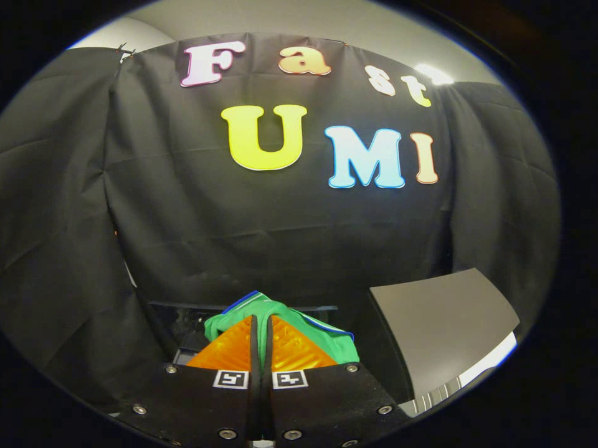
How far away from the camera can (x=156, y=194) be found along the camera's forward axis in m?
0.588

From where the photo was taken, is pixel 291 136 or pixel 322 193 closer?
pixel 291 136

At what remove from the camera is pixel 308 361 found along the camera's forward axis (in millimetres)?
77

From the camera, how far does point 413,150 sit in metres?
0.815

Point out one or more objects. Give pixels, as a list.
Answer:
- green garment (327, 333)
- grey washing machine lid (439, 323)

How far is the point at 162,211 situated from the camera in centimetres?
61.8

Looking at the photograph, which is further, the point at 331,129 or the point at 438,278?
the point at 331,129

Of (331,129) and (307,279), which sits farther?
(307,279)

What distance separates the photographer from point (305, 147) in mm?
764

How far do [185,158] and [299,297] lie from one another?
33.40 inches

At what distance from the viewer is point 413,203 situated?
885mm

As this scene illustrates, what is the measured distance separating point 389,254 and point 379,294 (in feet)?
2.110

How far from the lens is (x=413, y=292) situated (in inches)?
14.45

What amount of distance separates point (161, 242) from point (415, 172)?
3.828ft

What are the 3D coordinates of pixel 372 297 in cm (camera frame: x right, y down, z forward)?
(15.4, 16.6, 37.2)

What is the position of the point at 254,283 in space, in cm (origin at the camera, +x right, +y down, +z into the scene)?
(-19.2, 30.2, 85.2)

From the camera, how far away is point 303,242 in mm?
862

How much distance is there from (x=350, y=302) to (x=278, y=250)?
1.740 ft
